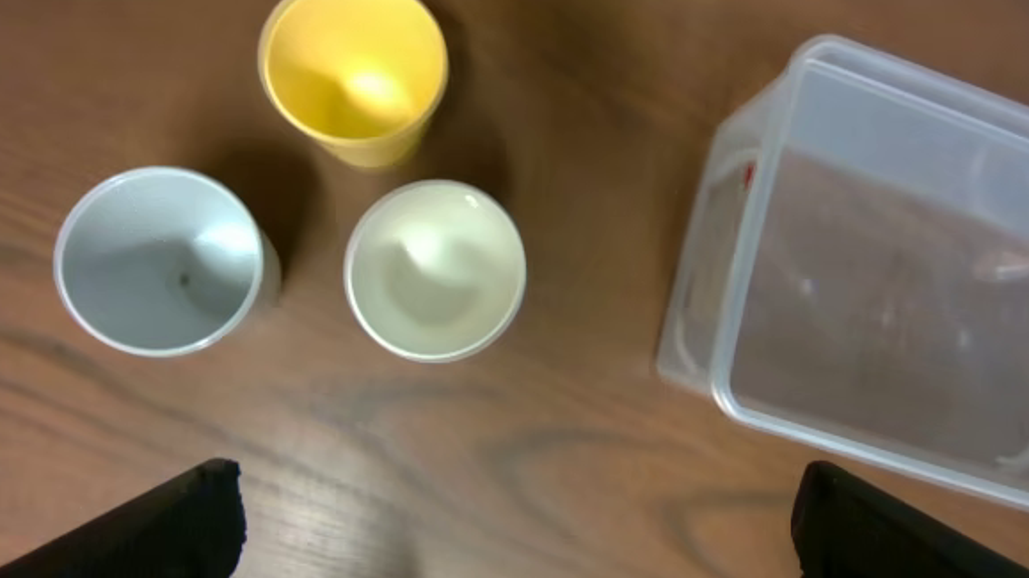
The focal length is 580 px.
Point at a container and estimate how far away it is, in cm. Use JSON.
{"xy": [868, 322], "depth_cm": 37.4}
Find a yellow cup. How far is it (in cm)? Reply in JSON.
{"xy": [350, 47], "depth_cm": 29.9}
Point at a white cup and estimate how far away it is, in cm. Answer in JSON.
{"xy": [164, 258], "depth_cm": 30.0}
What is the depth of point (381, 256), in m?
0.29
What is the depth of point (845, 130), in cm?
33.2
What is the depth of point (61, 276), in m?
0.23
